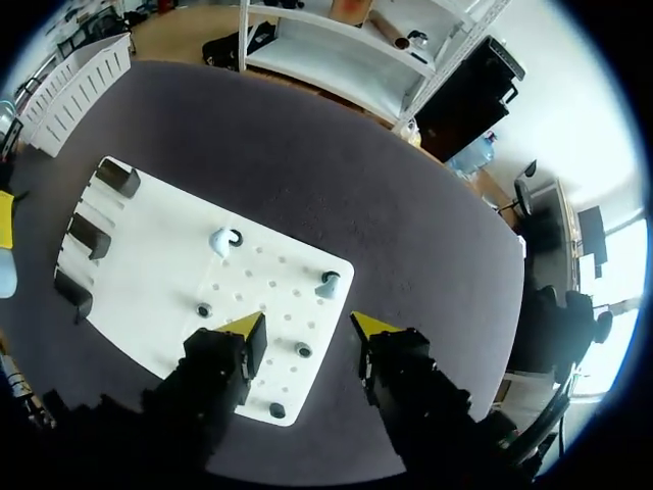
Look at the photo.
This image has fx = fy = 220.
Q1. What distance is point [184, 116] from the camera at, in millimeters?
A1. 185 mm.

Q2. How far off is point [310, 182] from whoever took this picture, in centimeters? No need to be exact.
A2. 20 cm.

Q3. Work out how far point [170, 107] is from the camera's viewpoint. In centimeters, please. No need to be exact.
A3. 18 cm.

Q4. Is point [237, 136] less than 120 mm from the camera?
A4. No.

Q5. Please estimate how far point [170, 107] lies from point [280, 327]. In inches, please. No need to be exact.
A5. 11 in.

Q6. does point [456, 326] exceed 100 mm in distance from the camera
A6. Yes.

